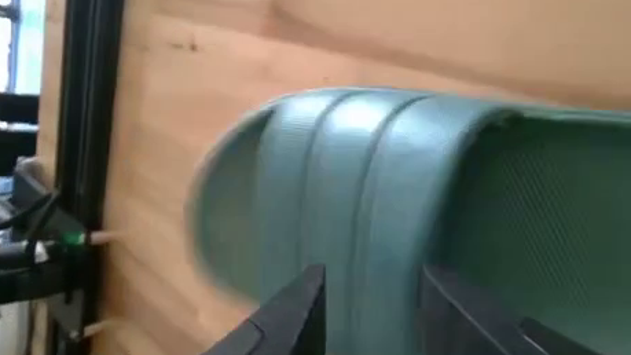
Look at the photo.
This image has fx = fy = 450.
Compare point [274, 253] with point [277, 36]: which one is closer to the camera? Tell me briefly.
Point [274, 253] is closer to the camera.
I'm trying to figure out if point [285, 212] or point [310, 80] is closer to the camera. Which? Tell me briefly.
Point [285, 212].
Which is more close to camera, point [447, 296] or point [109, 318]? Tell me briefly.
Point [447, 296].
Camera-to-point [410, 273] range? I need it in centimetres. Tell me briefly.
Close to 12.1 centimetres.
how far apart point [109, 318] and point [285, 212]
I need it in centimetres. Tell me briefly.
My estimate is 39.3 centimetres.
